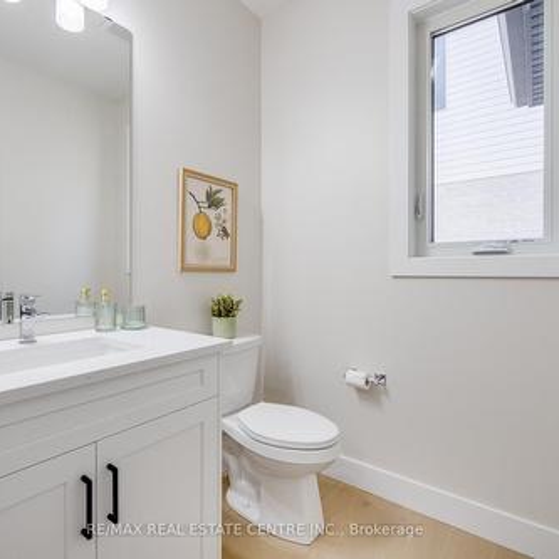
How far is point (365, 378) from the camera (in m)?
1.766
